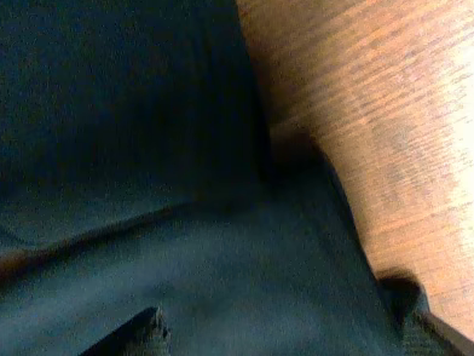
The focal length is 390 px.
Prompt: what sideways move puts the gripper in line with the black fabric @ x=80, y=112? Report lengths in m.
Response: 0.050 metres left

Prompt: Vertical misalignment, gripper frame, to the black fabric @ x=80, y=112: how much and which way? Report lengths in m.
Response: 0.048 metres up

